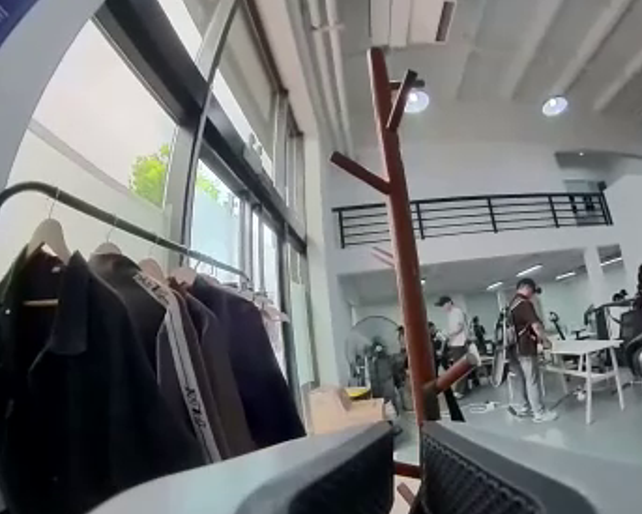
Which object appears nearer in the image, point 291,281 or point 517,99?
point 291,281

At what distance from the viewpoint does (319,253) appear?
160.65 inches

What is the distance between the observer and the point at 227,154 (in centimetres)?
201.3

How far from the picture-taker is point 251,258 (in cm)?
226.0

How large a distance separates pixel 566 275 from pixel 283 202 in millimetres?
5479

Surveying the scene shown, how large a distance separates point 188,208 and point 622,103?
823.8 centimetres

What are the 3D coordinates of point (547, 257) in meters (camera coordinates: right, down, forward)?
(4.164, -0.099, 4.169)

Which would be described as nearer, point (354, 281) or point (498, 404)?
point (498, 404)

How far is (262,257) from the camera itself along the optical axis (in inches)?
96.00

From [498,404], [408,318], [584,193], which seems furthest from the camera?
[584,193]

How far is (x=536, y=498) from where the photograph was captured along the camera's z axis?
0.113 feet

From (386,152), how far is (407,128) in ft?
18.086

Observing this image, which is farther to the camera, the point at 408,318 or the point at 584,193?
the point at 584,193

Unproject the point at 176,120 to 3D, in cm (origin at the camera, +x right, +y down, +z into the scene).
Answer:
(-83.8, -76.9, 155.4)

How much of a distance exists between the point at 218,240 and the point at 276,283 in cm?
105.5

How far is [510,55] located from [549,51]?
0.780 meters

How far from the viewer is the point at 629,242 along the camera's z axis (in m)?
3.430

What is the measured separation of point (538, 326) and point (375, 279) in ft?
9.380

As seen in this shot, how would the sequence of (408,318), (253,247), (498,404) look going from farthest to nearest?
(498,404) → (253,247) → (408,318)

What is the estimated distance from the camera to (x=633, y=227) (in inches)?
132.98

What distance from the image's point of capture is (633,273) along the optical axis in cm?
326.6

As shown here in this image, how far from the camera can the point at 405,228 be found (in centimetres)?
36.7

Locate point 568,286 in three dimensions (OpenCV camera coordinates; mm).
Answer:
(4841, 499, 4192)
